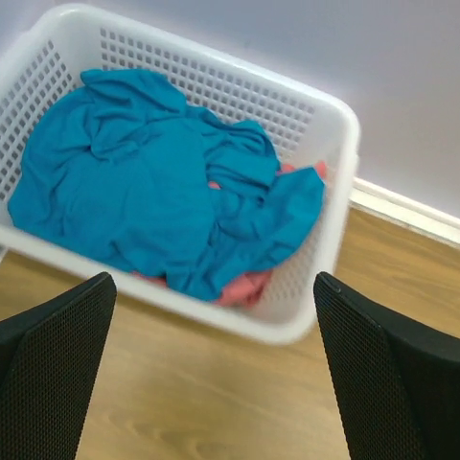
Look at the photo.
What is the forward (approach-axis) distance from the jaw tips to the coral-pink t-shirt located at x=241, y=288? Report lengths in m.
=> 0.106 m.
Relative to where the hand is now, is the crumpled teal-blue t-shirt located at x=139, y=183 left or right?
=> Left.
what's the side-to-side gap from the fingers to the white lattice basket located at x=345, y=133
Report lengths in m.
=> 0.128 m right.
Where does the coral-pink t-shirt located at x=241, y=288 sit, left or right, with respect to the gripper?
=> Right.
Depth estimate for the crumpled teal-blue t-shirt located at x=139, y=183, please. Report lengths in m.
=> 0.369 m.
